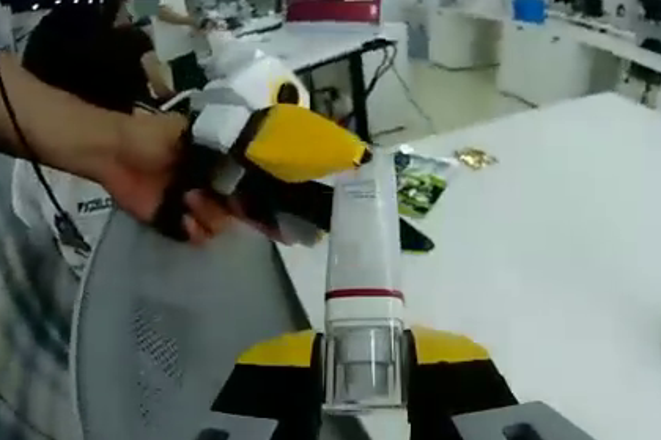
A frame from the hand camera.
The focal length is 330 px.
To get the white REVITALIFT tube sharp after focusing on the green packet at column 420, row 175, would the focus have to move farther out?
no
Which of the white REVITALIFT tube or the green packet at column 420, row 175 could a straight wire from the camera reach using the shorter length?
the white REVITALIFT tube
